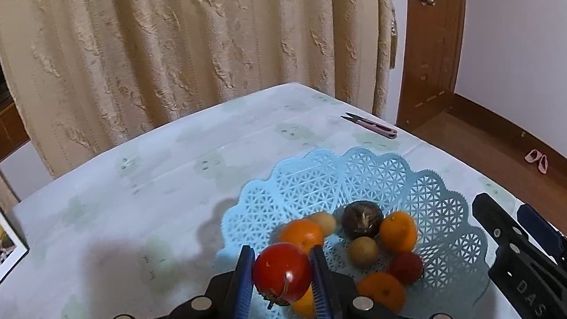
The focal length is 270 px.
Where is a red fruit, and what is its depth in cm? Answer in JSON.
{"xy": [280, 275], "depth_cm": 10.1}
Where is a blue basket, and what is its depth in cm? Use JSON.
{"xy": [324, 179], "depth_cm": 26.8}
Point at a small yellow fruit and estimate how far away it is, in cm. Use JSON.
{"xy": [362, 251], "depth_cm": 20.8}
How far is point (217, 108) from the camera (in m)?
0.463
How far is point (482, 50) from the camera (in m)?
1.496
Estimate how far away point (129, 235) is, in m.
0.270
